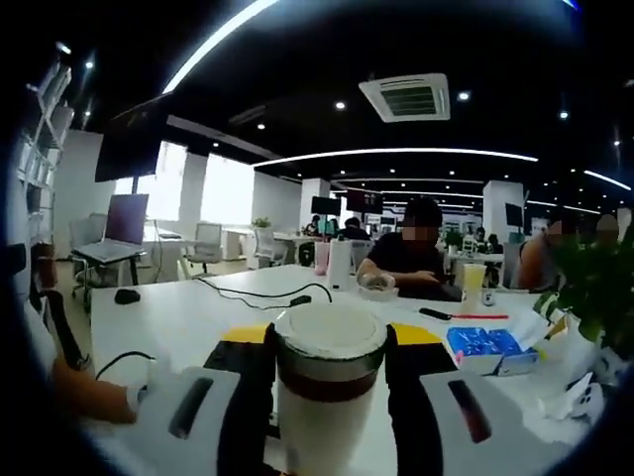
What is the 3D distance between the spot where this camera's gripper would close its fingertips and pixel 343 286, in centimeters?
78.7

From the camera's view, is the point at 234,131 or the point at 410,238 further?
the point at 234,131

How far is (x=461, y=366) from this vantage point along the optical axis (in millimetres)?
275

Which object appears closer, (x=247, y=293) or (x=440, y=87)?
(x=247, y=293)

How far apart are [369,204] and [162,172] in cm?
425.4

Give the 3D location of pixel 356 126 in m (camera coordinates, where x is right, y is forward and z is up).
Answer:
(0.518, 3.548, 1.951)

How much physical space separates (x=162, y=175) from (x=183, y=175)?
552 millimetres

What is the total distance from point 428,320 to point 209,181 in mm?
5279

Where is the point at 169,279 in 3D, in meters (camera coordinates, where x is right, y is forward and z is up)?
(-1.948, 1.968, -0.596)

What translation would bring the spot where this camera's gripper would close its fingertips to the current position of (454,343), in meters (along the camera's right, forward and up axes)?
(0.264, 0.219, -0.192)

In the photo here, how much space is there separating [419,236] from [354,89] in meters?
2.469

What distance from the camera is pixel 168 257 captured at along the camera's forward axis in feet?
6.431

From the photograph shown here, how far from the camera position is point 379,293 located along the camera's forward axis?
75.7 cm

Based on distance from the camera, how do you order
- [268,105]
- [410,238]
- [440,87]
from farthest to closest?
[268,105] > [440,87] > [410,238]

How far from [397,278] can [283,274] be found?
58.5cm

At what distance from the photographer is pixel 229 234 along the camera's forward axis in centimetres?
436.7

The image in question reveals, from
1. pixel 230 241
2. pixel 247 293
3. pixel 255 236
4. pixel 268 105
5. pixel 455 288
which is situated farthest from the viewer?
pixel 230 241

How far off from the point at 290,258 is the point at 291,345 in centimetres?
393.3

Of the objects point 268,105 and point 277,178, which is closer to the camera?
point 268,105

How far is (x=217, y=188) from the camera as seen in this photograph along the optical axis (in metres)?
4.682

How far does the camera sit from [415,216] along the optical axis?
43.09 inches

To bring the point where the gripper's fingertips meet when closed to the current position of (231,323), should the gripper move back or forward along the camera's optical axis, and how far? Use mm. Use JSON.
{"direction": "forward", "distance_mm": 339}

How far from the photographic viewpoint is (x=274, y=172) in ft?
19.704

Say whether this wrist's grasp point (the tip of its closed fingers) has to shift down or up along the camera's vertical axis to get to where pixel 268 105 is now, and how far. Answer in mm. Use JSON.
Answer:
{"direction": "up", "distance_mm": 2205}

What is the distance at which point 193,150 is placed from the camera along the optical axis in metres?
3.879

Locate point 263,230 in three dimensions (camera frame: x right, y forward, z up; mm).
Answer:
(-1169, 3608, 2)

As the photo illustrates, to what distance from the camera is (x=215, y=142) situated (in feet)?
13.953
